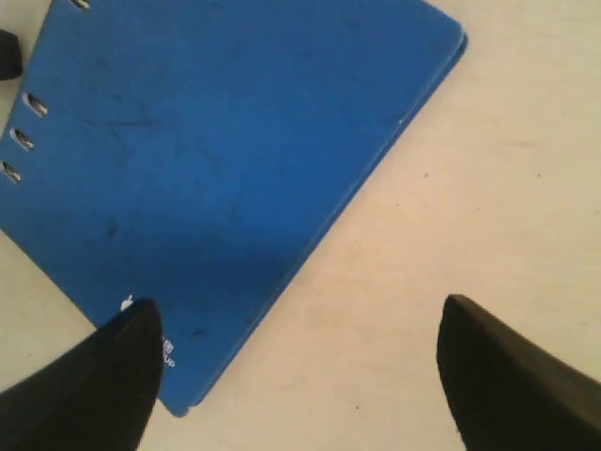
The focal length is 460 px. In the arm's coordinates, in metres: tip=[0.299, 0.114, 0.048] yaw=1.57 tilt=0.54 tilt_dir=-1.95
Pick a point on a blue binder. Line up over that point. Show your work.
Blue binder: at (191, 141)
Spot straight below the gripper: (368, 274)
Error right in the image ≈ -0.071 m
Error up in the image ≈ 0.045 m
Image right, in the arm's axes = (cos(yaw), sin(yaw)) = (cos(1.57), sin(1.57)) = (0.001, 1.000)
Image up, in the arm's axes = (-sin(yaw), cos(yaw)) = (-1.000, 0.001)
Move = error right × image right + error up × image up = -0.071 × (0.001, 1.000) + 0.045 × (-1.000, 0.001) = (-0.045, -0.071) m
Target = tip + move = (0.299, 0.114) + (-0.045, -0.071) = (0.254, 0.043) m
Length of the move = √((-0.045)² + (-0.071)²) = 0.084 m
Already lined up (within 0.02 m)? 0.084 ≥ 0.02, so no
